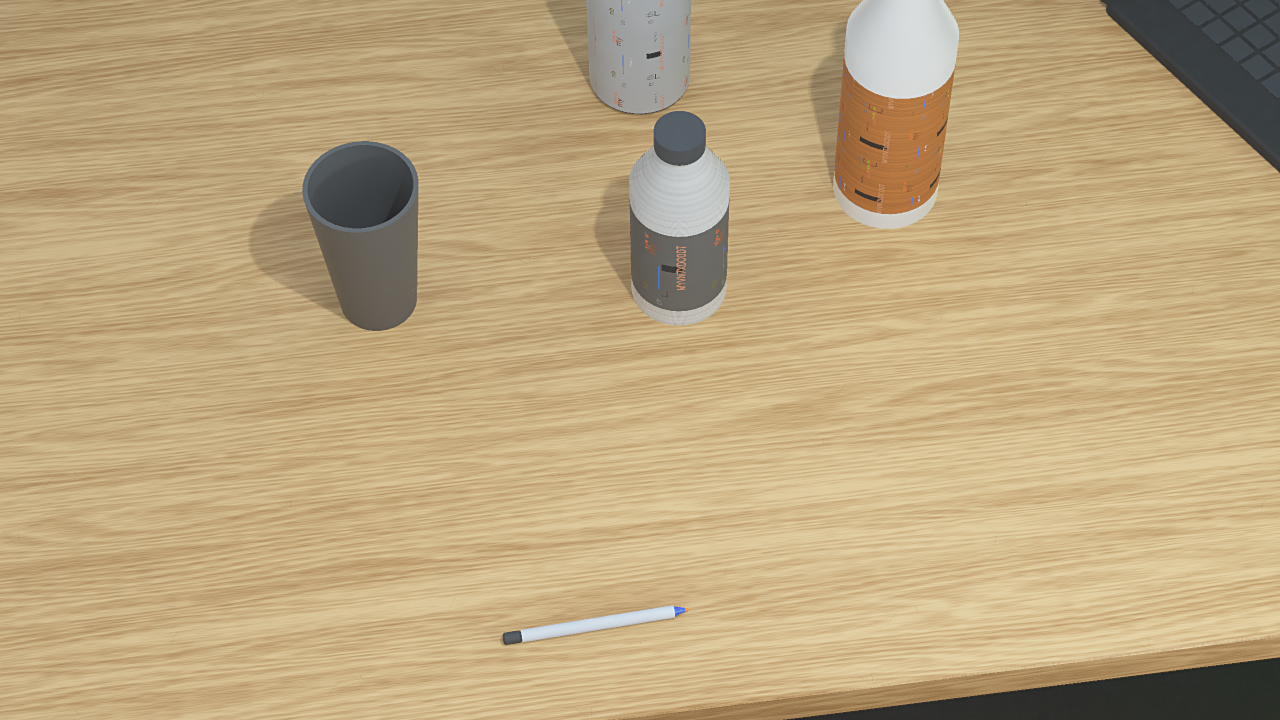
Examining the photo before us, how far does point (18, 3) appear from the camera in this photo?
1.72 meters

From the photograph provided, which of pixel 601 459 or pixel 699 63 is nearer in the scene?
pixel 601 459

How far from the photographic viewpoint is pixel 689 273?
1516mm

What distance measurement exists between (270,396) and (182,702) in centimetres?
20.7

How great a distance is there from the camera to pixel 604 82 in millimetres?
1637

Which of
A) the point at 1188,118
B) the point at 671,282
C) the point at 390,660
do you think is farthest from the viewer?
the point at 1188,118

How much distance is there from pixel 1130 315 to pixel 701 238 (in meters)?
0.28

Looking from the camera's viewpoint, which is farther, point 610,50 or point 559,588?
point 610,50

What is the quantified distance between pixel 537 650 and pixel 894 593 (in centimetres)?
20.6

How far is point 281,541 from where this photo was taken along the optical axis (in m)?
1.48

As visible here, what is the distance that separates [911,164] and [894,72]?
0.09m

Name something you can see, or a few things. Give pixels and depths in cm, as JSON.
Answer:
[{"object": "bottle", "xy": [679, 223], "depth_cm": 147.5}]

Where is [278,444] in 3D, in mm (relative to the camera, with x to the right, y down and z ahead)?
(-215, 50, 1513)

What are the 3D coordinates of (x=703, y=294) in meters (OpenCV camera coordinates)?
(0.038, -0.040, 1.539)

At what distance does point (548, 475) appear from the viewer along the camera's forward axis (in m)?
1.50

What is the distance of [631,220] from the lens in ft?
4.95

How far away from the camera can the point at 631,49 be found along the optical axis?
62.90 inches

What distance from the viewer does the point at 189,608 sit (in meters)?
1.45
